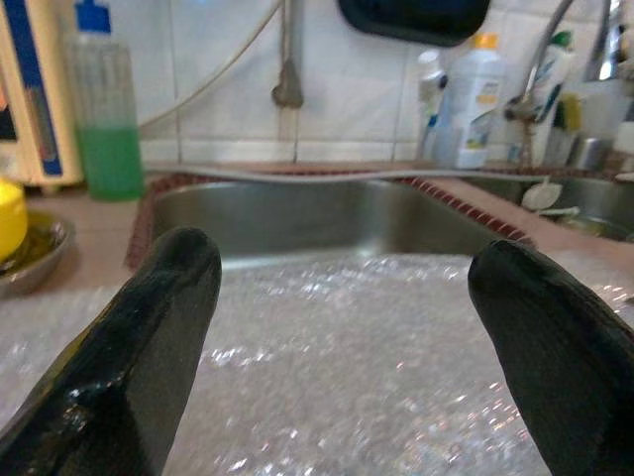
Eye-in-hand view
Is the surface at column 288, row 280 located more distant from the camera compared to the surface at column 143, row 306? Reply YES or NO.
YES

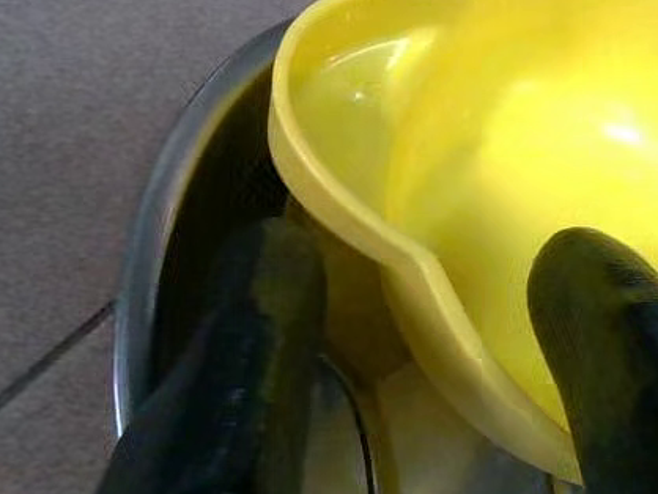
Is the surface at column 449, row 44 located more distant from the camera compared to the surface at column 543, row 258? Reply YES or NO.
YES

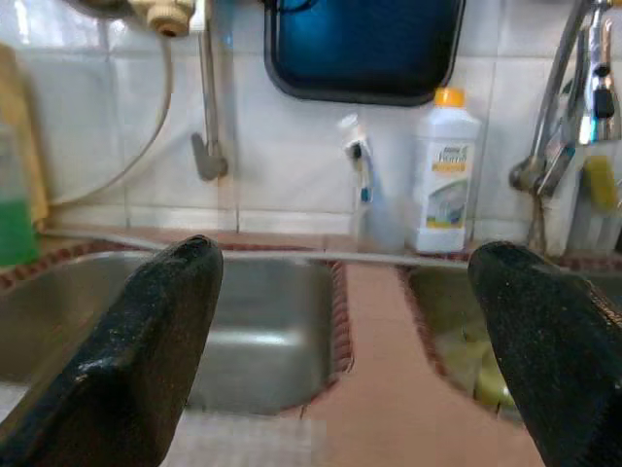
Is the surface at column 291, row 21 located more distant from the camera compared to the surface at column 371, row 297? Reply YES or NO.
YES

